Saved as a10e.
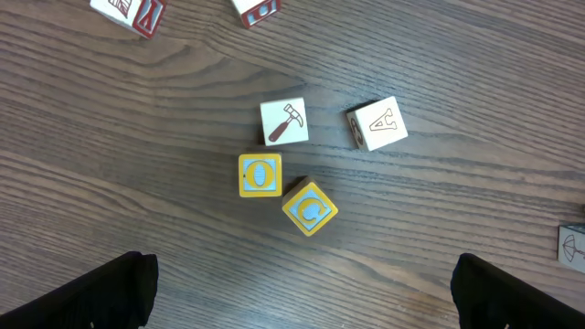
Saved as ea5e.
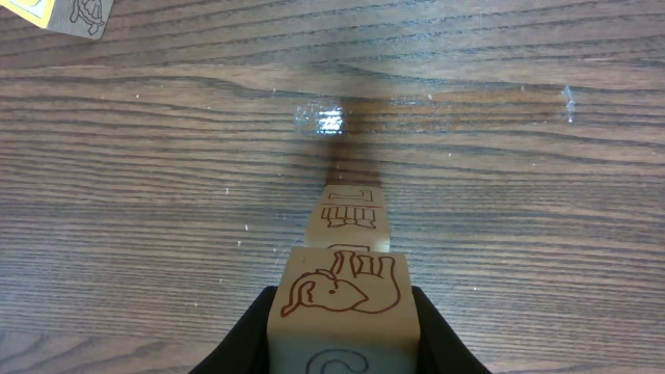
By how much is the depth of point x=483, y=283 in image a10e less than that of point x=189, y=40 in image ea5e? 86 millimeters.
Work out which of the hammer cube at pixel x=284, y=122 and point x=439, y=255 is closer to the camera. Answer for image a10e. The hammer cube at pixel x=284, y=122.
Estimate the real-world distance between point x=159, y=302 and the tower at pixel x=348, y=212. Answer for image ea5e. 145 millimeters.
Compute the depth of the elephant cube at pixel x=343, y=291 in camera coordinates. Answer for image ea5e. 80 millimeters.
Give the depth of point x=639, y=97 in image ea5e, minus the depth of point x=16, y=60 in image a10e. -74 millimeters.
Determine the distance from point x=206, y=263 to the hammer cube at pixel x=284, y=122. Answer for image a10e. 135 millimeters.
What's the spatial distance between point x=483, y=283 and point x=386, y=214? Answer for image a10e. 169 millimeters.
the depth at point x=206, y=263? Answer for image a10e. 245 millimeters.
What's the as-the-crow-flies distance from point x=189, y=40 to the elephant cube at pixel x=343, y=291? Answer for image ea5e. 144 millimeters.
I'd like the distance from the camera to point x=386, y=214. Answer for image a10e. 242 millimeters.
